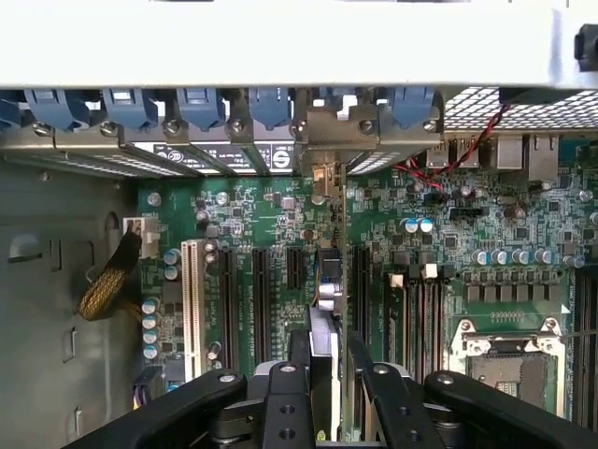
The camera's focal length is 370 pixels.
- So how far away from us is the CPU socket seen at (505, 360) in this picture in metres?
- 0.231 metres
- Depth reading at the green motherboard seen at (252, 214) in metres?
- 0.226 metres
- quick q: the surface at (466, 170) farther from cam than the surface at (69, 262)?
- Yes
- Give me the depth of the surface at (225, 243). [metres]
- 0.226 metres
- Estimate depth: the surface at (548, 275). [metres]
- 0.230 metres
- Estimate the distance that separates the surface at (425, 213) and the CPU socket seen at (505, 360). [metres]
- 0.107 metres
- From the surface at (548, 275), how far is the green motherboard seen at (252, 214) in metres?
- 0.190 metres
